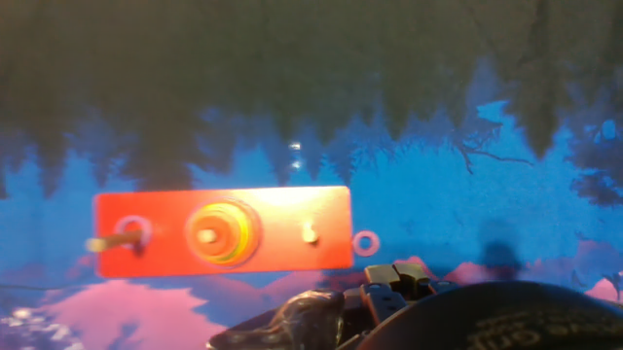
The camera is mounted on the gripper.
Distance of pixel column 373, row 22 from the lens? [millimeters] A rough figure will do. Answer in JSON.
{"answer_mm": 330}
Could you check if pixel column 126, row 31 is closer to the camera than 200 mm? Answer in JSON.
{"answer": false}
Estimate the distance between the camera and pixel column 113, row 52. [millimeters] A rough figure will do. Answer in JSON.
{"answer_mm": 325}
What distance is pixel column 162, row 298 from the camera at? [millimeters] A rough figure will do. Answer in JSON.
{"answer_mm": 319}
Between pixel column 162, row 298 and pixel column 279, row 44, what's the distance? [millimeters] A rough figure will do. Answer in JSON.
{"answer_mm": 205}
